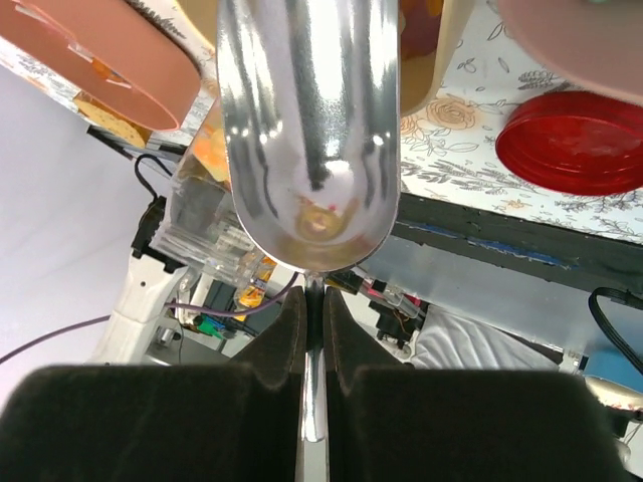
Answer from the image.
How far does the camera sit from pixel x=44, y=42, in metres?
about 0.288 m
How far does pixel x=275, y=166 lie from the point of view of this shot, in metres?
about 0.119 m
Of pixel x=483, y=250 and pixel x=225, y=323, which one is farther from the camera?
pixel x=225, y=323
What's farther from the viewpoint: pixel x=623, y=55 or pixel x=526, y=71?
pixel x=526, y=71
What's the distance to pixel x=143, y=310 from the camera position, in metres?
about 0.516 m
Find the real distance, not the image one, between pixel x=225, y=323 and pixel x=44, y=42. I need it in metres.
about 2.908 m
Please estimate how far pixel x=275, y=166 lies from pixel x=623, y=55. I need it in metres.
about 0.094 m
